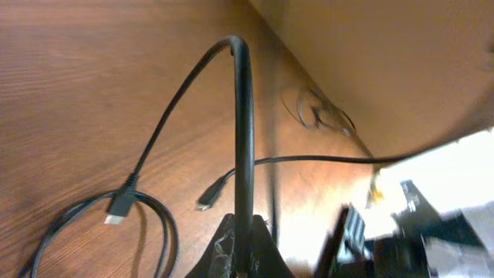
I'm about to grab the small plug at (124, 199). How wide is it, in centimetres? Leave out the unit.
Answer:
2.3
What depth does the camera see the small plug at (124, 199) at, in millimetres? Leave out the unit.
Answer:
313
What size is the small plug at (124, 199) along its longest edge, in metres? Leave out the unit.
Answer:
0.067
